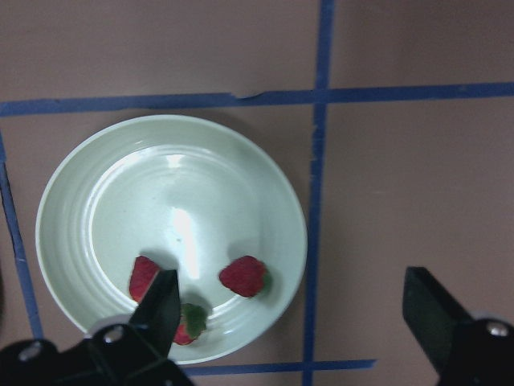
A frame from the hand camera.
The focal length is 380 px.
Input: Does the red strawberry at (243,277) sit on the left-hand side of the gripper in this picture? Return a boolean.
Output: true
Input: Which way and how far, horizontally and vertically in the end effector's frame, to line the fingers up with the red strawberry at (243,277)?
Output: left by 2.9 cm, down by 4.8 cm
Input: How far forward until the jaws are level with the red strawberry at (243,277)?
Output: 11.1 cm
